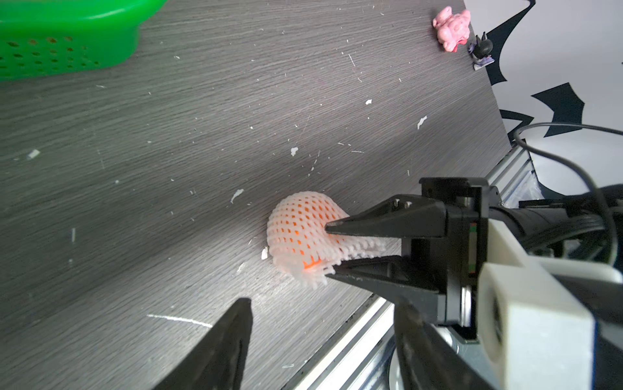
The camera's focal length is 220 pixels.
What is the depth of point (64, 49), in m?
0.130
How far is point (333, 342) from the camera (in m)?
0.242
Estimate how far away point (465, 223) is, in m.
0.135
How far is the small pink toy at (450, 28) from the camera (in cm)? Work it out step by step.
Real size ≈ 5.9 cm
Opposite edges: (435, 28), (469, 30)
Size in the image = sqrt((469 - 435)^2 + (30 - 28)^2) = 34 px
Distance = focal length * real size / size in the image = 220 * 5.9 / 34 = 38.2 cm
